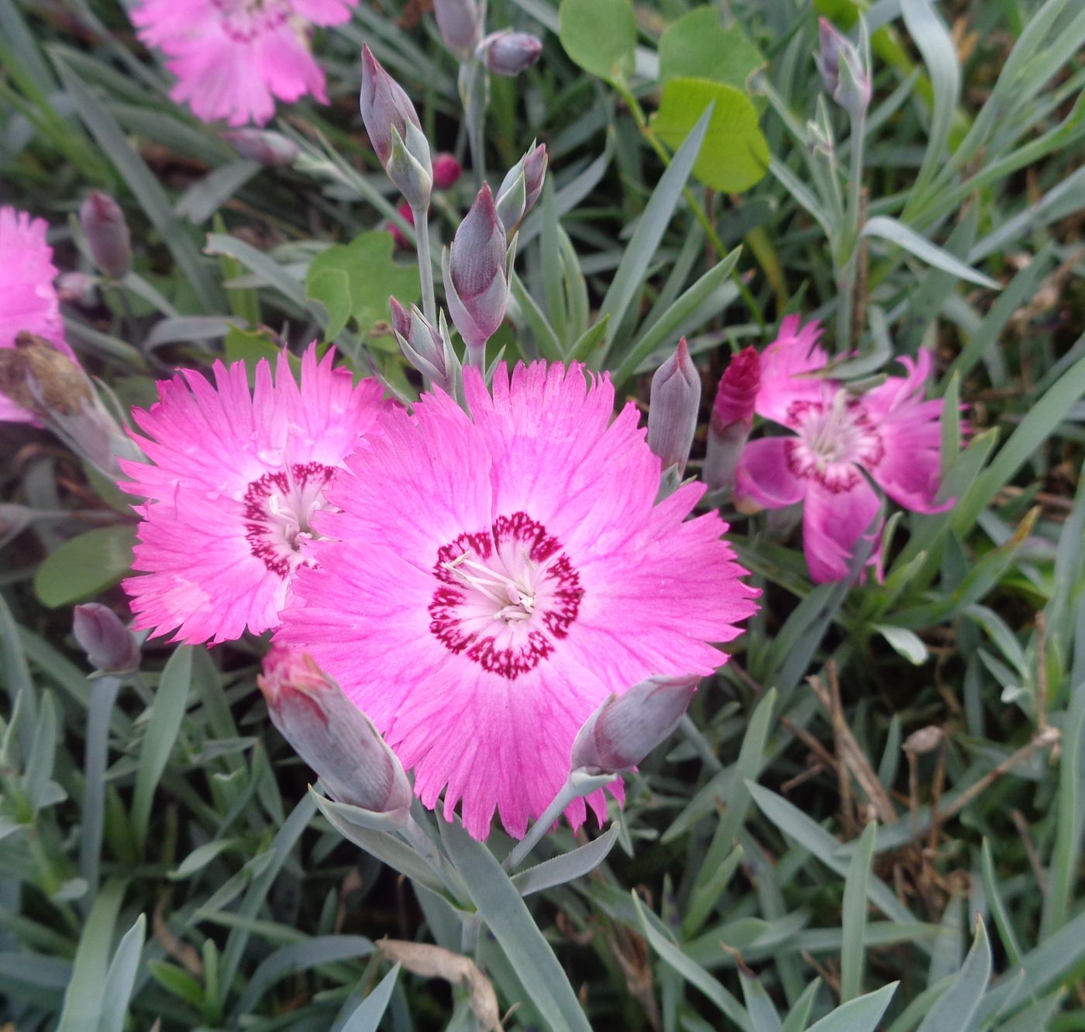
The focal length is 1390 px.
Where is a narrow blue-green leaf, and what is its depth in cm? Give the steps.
Position in the image: (652, 229)
Opposite edges: (604, 355), (708, 108)
Size in pixels = sqrt((708 - 604)**2 + (355 - 108)**2) = 268 px
Real size ~ 2.8 cm
Depth = focal length * real size / size in pixels = 1390 * 2.8 / 268 = 14.5 cm
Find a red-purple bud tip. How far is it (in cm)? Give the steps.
Position in the image: (332, 735)
Opposite edges: (265, 657), (404, 815)
Size in pixels = sqrt((404 - 265)**2 + (815 - 657)**2) = 210 px
Real size ~ 1.4 cm
Depth = focal length * real size / size in pixels = 1390 * 1.4 / 210 = 9.3 cm
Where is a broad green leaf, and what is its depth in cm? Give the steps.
Position in the image: (723, 137)
Opposite edges: (669, 81), (759, 179)
Size in pixels = sqrt((759 - 669)**2 + (179 - 81)**2) = 133 px
Real size ~ 1.4 cm
Depth = focal length * real size / size in pixels = 1390 * 1.4 / 133 = 14.6 cm
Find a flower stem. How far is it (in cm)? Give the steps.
Position in the image: (425, 263)
Opposite edges: (420, 208), (431, 325)
Size in pixels = sqrt((431 - 420)**2 + (325 - 208)**2) = 118 px
Real size ~ 1.0 cm
Depth = focal length * real size / size in pixels = 1390 * 1.0 / 118 = 11.8 cm
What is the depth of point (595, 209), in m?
0.18
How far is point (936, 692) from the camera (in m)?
0.15
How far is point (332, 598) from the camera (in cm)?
10.7
